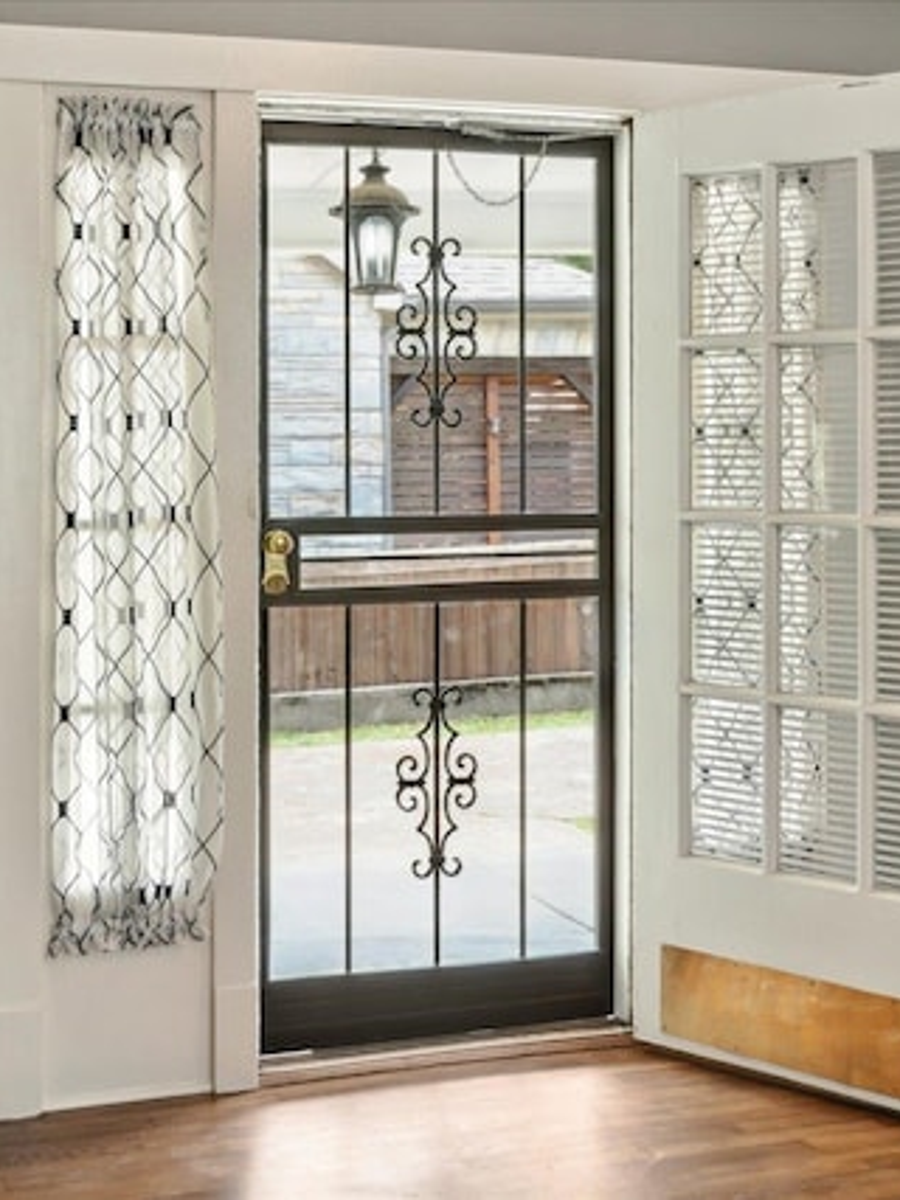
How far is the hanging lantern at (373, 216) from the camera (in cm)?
375.6
